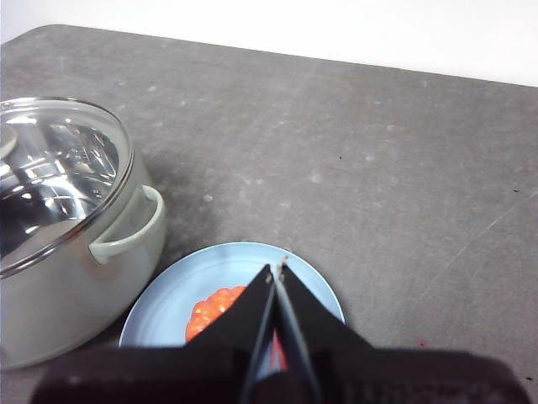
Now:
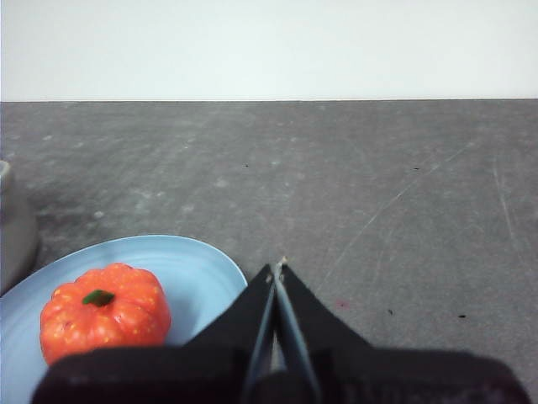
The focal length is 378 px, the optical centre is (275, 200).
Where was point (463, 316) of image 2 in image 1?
[530, 378]
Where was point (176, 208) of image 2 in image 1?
[275, 202]
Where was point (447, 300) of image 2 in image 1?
[518, 359]
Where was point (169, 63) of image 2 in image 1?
[268, 12]
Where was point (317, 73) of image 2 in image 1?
[426, 42]
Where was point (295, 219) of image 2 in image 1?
[385, 236]
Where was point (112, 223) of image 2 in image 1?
[220, 210]
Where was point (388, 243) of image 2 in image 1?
[473, 283]
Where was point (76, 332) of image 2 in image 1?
hidden
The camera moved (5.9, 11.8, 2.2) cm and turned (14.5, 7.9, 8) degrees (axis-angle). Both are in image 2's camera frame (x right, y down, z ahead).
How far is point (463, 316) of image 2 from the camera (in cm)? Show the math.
In image 1: (530, 378)
Lens distortion: small
With the camera's turn undone = (530, 378) rotated by (-14.5, -7.9, -8) degrees = (520, 450)
Parallax in y = 450 - 316 = 134 px
Pixels from centre = 450 - 200 = 250 px
Depth = (focal length × move down - pixels from centre × move ahead) / parallax = (378 × 11.8 - 250 × 2.2) / 134 = (4460.4 - 550) / 134 = 3910.4 / 134 = 29.2 cm
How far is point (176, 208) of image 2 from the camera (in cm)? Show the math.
In image 1: (275, 202)
Lens distortion: small
With the camera's turn undone = (275, 202) rotated by (-14.5, -7.9, -8) degrees = (229, 304)
Parallax in y = 304 - 208 = 96 px
Pixels from centre = 304 - 200 = 104 px
Depth = (focal length × move down - pixels from centre × move ahead) / parallax = (378 × 11.8 - 104 × 2.2) / 96 = (4460.4 - 228.8) / 96 = 4231.6 / 96 = 44.1 cm
